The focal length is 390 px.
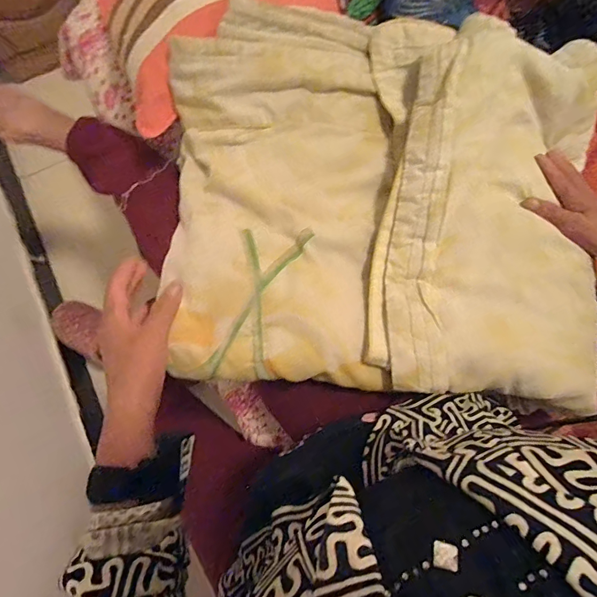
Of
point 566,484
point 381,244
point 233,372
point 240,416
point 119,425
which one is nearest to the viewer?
point 566,484

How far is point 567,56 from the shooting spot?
492 millimetres

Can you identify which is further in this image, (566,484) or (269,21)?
(269,21)

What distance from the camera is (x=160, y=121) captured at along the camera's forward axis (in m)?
0.50

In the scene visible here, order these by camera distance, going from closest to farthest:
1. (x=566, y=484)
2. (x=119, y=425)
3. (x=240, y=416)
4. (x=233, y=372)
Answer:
1. (x=566, y=484)
2. (x=119, y=425)
3. (x=233, y=372)
4. (x=240, y=416)

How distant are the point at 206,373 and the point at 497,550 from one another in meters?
0.29

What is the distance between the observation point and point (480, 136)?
1.441 ft

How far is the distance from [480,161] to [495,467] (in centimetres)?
35.6

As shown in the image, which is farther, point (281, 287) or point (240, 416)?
point (240, 416)

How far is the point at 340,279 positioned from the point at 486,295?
162 millimetres

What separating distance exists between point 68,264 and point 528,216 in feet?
3.90

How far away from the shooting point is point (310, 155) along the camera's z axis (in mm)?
484

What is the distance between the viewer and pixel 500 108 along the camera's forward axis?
0.44 meters

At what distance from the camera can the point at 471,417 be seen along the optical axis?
1.276 ft

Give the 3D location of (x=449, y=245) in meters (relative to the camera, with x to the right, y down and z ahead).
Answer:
(0.175, -0.063, 0.442)

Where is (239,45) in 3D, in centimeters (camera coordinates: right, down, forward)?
(-7.2, -30.9, 45.6)

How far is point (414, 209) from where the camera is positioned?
44.2 cm

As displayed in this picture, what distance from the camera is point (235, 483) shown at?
609 millimetres

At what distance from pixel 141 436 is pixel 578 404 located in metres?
0.42

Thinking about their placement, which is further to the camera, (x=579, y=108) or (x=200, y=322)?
(x=579, y=108)

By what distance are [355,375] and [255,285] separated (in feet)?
0.47

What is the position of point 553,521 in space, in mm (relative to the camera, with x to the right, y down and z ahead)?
(129, 112, 202)

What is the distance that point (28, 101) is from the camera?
2.057ft
